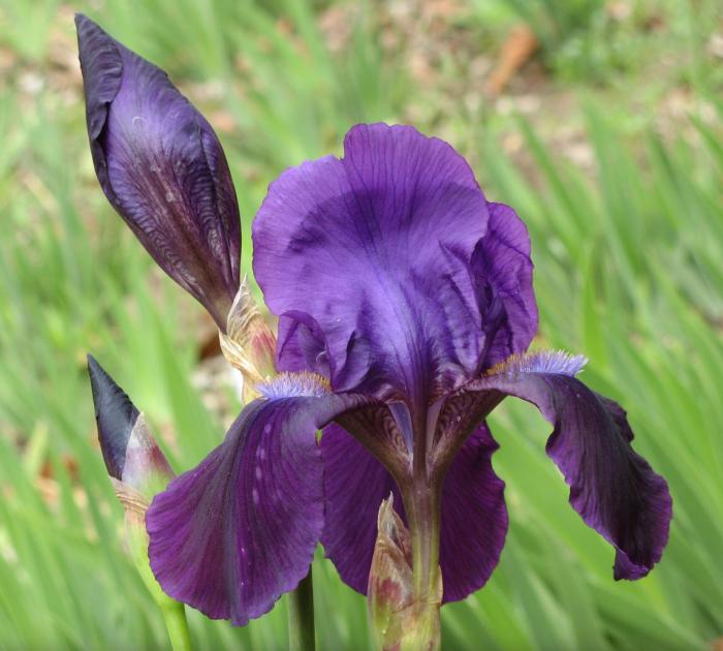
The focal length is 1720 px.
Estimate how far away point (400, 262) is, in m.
0.388
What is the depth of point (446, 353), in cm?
38.6
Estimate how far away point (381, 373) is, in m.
0.386
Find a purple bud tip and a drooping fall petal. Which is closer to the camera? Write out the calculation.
Purple bud tip: pixel (112, 417), depth ≈ 40.6 cm
Drooping fall petal: pixel (248, 506), depth ≈ 35.8 cm
Compare the depths: 35.8 < 40.6
Closer to the camera: drooping fall petal
